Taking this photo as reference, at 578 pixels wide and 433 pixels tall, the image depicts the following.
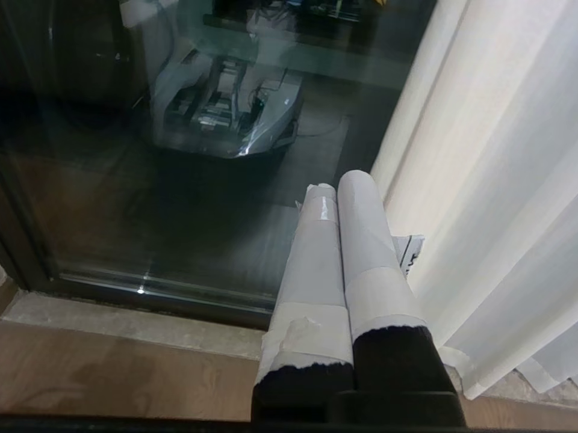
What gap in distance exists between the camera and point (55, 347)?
955 mm

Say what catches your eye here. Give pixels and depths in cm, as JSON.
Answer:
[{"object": "stone threshold", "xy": [129, 325], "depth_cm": 101.1}]

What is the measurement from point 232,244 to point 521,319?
2.084ft

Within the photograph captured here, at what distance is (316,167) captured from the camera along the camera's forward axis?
0.697 meters

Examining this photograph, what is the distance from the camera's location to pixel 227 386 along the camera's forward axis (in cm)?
93.5

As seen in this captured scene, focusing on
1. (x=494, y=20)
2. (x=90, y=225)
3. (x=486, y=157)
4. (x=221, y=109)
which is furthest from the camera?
(x=90, y=225)

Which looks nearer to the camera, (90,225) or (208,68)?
(208,68)

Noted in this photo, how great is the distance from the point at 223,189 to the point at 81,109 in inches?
10.84

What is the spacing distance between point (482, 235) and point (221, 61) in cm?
47.4

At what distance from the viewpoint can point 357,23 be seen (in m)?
0.525

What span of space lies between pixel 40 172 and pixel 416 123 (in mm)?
739

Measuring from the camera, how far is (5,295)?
1001 millimetres

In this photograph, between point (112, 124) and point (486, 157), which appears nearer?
point (486, 157)

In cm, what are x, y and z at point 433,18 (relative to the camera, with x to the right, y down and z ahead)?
(13.6, -18.6, 36.1)

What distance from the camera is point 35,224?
2.948 feet

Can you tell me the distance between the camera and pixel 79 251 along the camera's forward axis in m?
0.965

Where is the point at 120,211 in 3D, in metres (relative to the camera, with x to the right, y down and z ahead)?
(-0.359, -0.010, 0.846)

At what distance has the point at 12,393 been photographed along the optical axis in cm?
88.1
